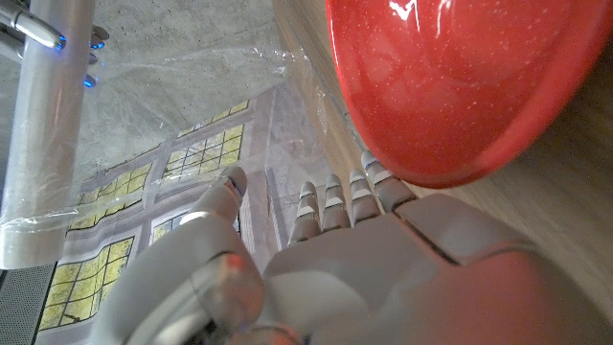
Query: Okay, how far behind the surface at <455, 122> does the surface at <222, 42> sit (metres)?
Result: 0.687 m.
Query: Okay, how far behind the surface at <283, 245> does the surface at <82, 218> sit (metres)?
Result: 0.214 m.
Query: Okay, how far behind the surface at <481, 71> does the surface at <182, 188> sit (metres)?
Result: 0.583 m.
Query: What's the camera's distance to the surface at <356, 89> (metres)?
Result: 0.179 m.
Query: The surface at <356, 89> from the surface at <455, 122>, distance (metres)?
Result: 0.084 m.
